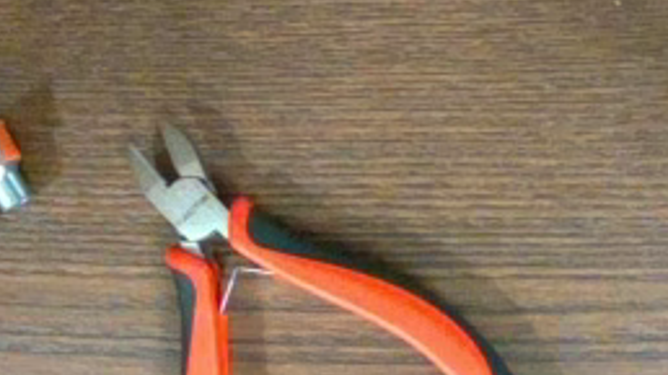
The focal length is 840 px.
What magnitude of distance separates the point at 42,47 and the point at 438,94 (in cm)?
10.4

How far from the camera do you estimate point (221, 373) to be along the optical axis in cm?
19.7

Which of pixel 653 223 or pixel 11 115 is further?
pixel 11 115

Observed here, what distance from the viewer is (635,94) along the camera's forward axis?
0.642 ft

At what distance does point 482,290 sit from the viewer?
7.80 inches

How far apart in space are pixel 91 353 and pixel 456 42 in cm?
11.8

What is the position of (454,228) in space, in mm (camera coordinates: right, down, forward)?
(27, 9, 200)

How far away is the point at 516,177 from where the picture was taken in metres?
0.198

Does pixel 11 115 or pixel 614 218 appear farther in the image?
pixel 11 115

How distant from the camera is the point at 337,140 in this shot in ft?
0.671

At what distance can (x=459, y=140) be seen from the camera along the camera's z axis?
0.658 ft

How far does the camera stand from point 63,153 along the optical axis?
0.214 metres

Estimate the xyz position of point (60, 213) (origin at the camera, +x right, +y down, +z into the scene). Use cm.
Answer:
(-7.1, 0.7, 21.3)

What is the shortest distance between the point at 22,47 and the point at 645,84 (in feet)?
0.512

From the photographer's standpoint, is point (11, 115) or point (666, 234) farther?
point (11, 115)

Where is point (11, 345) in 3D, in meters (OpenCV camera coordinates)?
(-0.083, 0.040, 0.213)

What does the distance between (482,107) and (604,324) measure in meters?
0.056

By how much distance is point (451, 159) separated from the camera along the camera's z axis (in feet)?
0.658

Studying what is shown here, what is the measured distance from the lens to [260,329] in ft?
0.672

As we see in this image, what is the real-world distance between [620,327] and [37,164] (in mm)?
147

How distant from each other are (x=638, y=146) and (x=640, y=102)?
10 mm
